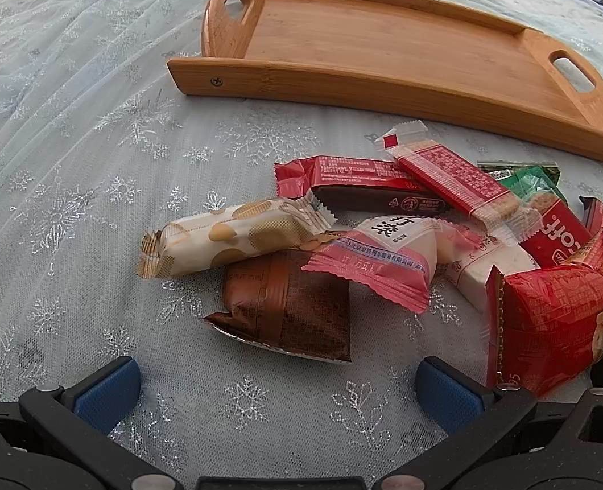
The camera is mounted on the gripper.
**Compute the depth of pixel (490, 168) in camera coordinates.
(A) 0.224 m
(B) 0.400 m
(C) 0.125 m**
(A) 0.224 m

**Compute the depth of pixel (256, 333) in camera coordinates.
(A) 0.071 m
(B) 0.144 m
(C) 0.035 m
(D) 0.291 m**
(B) 0.144 m

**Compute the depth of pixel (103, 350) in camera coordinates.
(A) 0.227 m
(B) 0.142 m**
(B) 0.142 m

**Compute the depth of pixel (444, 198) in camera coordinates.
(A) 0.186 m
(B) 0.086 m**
(A) 0.186 m

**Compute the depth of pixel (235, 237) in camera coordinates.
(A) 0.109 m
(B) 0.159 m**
(B) 0.159 m

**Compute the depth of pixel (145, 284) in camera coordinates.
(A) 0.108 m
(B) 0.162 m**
(B) 0.162 m

